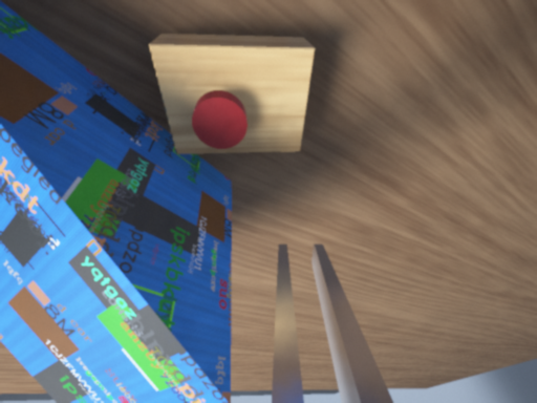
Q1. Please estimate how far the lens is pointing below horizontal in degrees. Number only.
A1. 46

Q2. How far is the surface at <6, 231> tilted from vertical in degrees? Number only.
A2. 57

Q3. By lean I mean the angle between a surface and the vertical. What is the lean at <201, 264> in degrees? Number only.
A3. 0

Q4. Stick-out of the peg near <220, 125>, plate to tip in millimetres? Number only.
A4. 8

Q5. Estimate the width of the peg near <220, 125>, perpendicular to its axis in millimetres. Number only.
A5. 23

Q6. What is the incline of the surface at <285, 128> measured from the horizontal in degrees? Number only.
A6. 0

